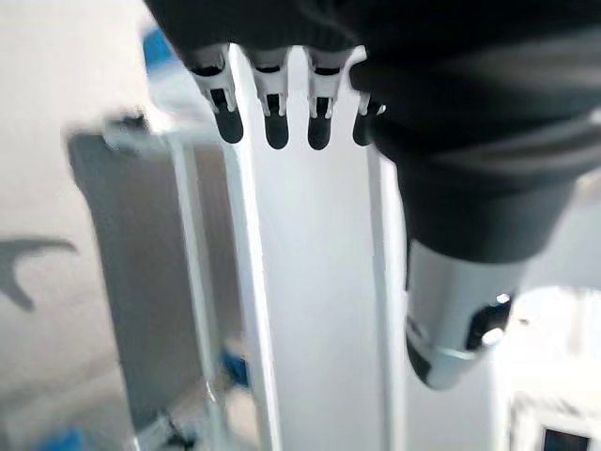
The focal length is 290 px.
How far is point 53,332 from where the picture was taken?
1.745ft

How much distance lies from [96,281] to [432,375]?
67.7 centimetres

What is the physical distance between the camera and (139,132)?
1.942ft

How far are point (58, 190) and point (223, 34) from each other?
0.63m

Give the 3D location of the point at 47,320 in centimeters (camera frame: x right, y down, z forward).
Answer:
(-46.6, 14.0, 52.4)

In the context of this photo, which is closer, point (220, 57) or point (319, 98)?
point (220, 57)

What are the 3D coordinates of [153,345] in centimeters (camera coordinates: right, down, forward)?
(-35.7, 23.7, 68.2)

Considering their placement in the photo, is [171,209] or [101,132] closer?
[101,132]

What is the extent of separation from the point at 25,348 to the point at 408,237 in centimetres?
69.1

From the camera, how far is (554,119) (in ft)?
0.14

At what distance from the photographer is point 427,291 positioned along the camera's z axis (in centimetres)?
7.1

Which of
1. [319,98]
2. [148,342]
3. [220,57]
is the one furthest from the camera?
[148,342]

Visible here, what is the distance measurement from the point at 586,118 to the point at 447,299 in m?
0.04

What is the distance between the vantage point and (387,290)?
0.21m

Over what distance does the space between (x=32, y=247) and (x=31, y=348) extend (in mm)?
174

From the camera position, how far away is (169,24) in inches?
2.72

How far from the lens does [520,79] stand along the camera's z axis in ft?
0.13

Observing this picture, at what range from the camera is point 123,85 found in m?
0.61

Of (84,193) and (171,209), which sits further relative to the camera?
(171,209)

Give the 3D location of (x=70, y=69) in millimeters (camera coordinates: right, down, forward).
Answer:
(-433, -316, 533)

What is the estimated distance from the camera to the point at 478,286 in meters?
0.06

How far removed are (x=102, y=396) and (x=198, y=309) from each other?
0.899 ft

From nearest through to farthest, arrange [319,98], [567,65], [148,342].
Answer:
[567,65] → [319,98] → [148,342]
